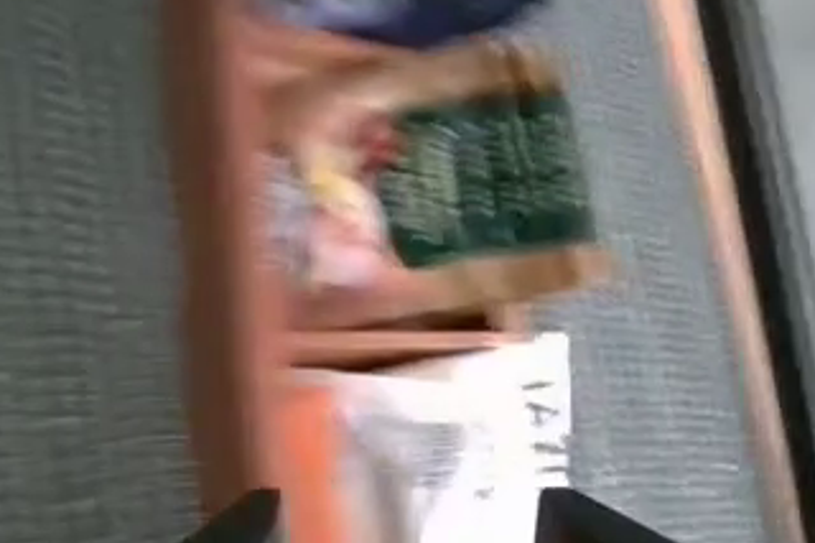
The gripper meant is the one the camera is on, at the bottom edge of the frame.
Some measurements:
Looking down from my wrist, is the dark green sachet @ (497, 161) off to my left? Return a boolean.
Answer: False
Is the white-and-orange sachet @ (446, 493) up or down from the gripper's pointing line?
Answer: Down
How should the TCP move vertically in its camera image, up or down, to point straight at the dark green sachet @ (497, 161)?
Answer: up
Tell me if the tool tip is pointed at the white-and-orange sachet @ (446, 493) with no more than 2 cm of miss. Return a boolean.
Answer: False
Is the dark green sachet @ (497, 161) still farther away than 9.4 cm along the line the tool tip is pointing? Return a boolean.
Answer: True
